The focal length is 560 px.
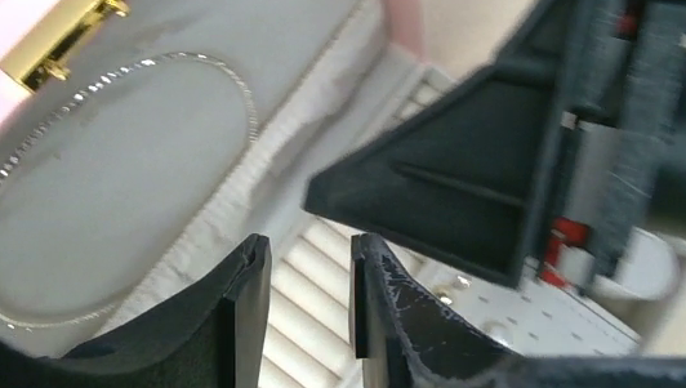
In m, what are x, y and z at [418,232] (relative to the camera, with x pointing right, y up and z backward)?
(0.024, -0.012, -0.176)

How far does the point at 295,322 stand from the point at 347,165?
0.387ft

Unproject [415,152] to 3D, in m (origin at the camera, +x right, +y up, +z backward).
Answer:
(0.023, 0.013, -0.174)

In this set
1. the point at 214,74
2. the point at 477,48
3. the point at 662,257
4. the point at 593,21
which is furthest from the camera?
the point at 477,48

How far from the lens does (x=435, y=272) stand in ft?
0.902

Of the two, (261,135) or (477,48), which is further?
(477,48)

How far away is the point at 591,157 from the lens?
5.89 inches

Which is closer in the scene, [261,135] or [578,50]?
[578,50]

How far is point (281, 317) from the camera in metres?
0.276

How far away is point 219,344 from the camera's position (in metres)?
0.088

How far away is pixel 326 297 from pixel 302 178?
0.196ft

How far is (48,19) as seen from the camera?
0.111 metres

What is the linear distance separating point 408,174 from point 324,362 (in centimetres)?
13.1

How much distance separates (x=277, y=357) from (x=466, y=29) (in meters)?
0.249

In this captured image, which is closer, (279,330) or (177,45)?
(177,45)

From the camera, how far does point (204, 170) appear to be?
0.735 feet

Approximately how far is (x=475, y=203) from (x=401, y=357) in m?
0.100

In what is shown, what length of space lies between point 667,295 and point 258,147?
0.202 meters

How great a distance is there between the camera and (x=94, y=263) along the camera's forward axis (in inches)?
8.00

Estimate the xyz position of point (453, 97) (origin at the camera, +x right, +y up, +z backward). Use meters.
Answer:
(0.033, 0.029, -0.165)

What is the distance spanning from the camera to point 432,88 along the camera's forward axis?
11.33 inches

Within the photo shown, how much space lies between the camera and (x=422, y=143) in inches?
6.79

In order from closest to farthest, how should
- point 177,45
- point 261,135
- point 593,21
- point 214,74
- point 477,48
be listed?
point 593,21 → point 177,45 → point 214,74 → point 261,135 → point 477,48
